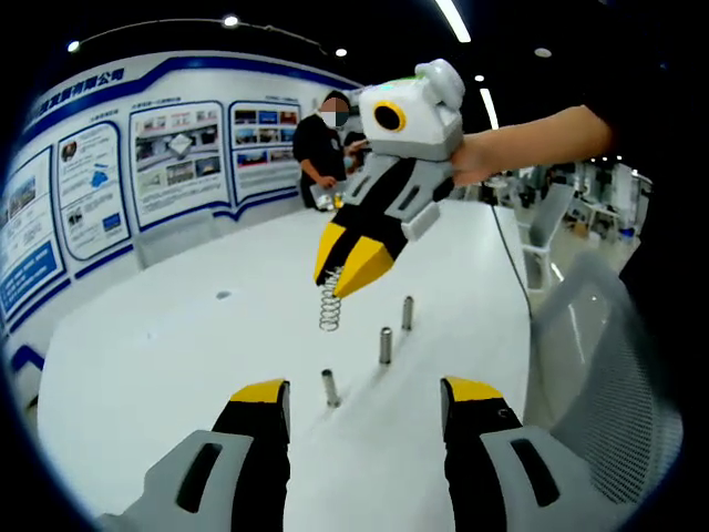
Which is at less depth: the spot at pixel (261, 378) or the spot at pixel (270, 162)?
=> The spot at pixel (261, 378)
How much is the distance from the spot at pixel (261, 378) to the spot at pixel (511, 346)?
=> ~37.4 centimetres
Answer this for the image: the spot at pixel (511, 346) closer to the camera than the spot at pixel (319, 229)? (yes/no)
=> Yes
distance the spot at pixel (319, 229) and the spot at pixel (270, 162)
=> ~191.0 centimetres
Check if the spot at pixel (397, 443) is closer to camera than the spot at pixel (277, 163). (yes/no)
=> Yes
